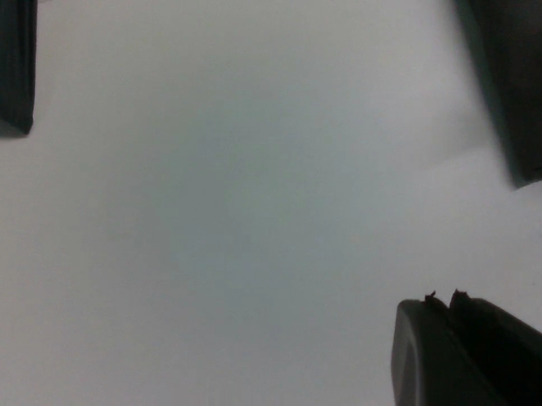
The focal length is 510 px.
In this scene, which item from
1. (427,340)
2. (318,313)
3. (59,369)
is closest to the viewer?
(427,340)

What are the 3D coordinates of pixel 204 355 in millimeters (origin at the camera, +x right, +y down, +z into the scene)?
(-43, 98, 326)

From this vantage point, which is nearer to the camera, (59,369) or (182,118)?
(59,369)

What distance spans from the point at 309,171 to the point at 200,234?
0.093 m

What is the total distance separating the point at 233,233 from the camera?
35.1cm

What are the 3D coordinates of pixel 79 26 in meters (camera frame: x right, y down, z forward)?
(-0.140, -0.129, 0.372)

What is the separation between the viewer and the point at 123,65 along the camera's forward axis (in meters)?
0.370

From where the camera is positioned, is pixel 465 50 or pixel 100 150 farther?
pixel 465 50

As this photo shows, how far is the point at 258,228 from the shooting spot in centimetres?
35.4

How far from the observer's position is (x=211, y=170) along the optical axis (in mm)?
360

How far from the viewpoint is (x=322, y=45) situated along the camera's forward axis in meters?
0.402

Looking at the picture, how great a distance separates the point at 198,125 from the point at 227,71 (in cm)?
4.9

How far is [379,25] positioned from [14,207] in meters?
0.306

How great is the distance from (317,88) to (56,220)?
0.211 m

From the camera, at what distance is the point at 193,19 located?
390mm

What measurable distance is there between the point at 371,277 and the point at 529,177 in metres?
0.154

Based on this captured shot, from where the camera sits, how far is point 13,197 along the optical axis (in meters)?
0.332

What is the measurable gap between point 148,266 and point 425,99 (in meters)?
0.247

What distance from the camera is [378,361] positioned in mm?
344

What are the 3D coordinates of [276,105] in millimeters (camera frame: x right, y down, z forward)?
(4, -73, 382)

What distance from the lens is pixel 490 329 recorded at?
10.1cm

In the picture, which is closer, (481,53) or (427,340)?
(427,340)

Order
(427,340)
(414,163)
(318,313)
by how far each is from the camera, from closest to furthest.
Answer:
(427,340)
(318,313)
(414,163)
